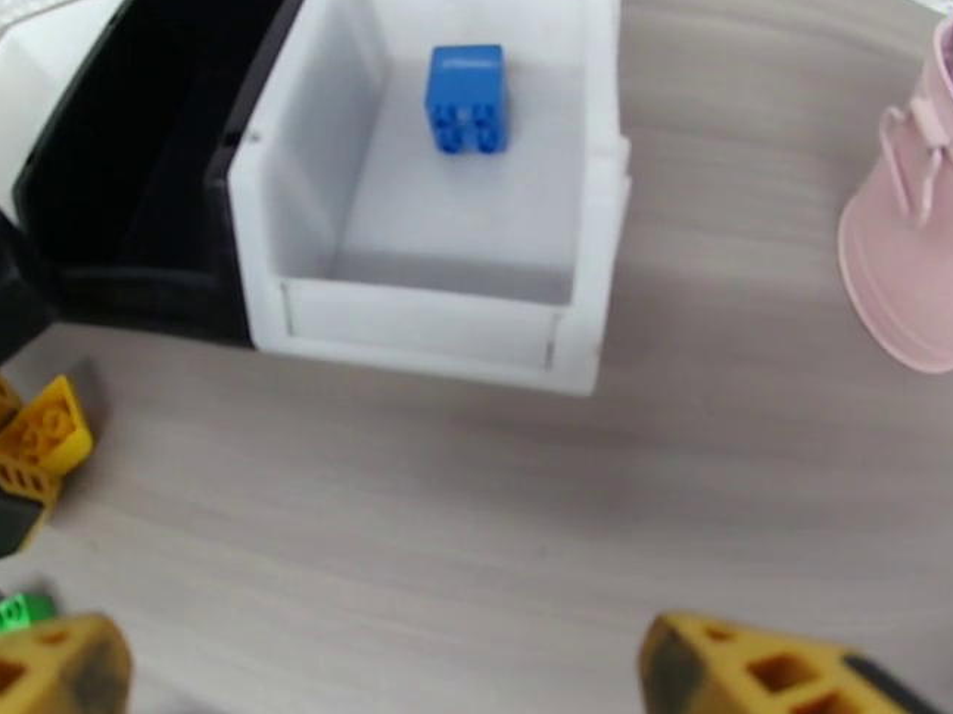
**Question:** Distance between end-effector fingertips and the yellow lego seen at 50,437 in inches?
**Answer:** The straight-line distance between the gripper tips and the yellow lego seen at 50,437 is 8.7 inches.

**Question:** how far from the blue brick seen at 467,77 are the gripper tips right now
Answer in inches.
**Answer:** Straight-line range from the fingertips to the blue brick seen at 467,77: 8.7 inches.

